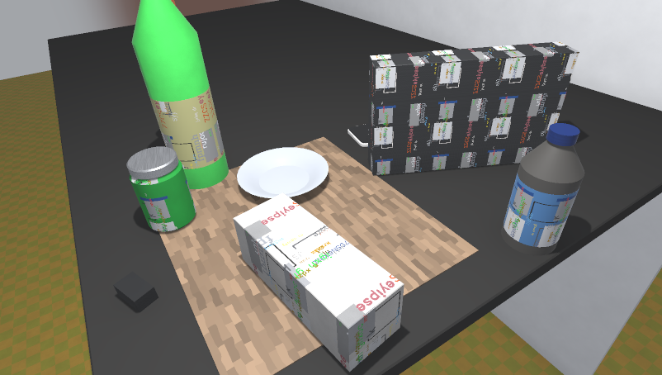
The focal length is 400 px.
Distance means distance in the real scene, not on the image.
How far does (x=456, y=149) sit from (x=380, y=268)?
320 mm

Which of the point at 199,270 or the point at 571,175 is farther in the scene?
the point at 199,270

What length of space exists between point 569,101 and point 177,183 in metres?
0.819

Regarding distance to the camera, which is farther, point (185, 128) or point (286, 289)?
point (185, 128)

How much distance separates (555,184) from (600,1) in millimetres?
633

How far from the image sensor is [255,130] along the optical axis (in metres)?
0.818

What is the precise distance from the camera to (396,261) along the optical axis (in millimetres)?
506

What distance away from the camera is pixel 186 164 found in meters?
0.624

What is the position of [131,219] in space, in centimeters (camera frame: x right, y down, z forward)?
(-30.3, 4.8, 59.9)

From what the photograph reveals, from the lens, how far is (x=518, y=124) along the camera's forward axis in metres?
0.629

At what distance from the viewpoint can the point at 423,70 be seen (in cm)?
56.2

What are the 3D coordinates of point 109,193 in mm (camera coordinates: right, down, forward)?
(-369, 10, 656)

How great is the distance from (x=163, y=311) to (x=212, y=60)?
0.923 metres

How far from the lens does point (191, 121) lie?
1.917ft

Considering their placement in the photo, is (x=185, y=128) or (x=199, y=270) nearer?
(x=199, y=270)

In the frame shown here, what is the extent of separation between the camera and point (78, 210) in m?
0.623

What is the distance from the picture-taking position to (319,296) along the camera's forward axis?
0.377 metres
